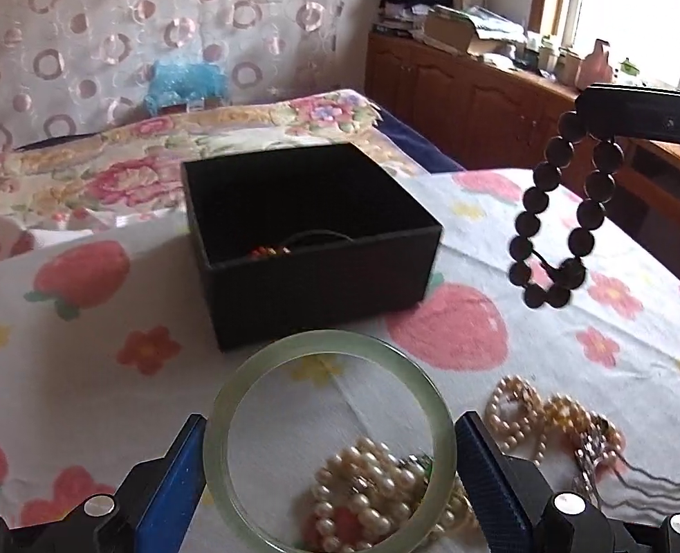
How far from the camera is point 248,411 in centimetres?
19.3

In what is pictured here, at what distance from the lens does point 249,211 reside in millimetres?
305

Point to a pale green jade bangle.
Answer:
(329, 342)

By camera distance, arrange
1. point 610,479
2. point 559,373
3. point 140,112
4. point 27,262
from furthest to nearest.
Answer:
point 140,112, point 27,262, point 559,373, point 610,479

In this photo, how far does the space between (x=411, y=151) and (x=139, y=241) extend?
102.1 centimetres

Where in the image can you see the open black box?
(315, 270)

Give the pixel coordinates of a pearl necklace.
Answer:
(530, 422)

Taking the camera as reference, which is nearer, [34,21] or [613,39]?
[34,21]

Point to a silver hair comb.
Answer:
[633,484]

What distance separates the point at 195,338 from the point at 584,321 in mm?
258

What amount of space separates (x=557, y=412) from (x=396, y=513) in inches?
4.21

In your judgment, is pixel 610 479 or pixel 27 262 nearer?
pixel 610 479

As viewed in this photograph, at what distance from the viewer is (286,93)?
205.5cm

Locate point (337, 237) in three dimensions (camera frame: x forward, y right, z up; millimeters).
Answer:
(292, -1, 27)

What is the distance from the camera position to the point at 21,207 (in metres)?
0.842

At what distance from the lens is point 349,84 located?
220.4 cm

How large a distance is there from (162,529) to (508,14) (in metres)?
2.298

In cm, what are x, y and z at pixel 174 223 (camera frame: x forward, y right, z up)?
(31.5, -12.9, 4.3)

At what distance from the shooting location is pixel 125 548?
0.061 meters

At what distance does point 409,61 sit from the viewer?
1.881m

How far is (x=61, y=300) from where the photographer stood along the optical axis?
0.784ft
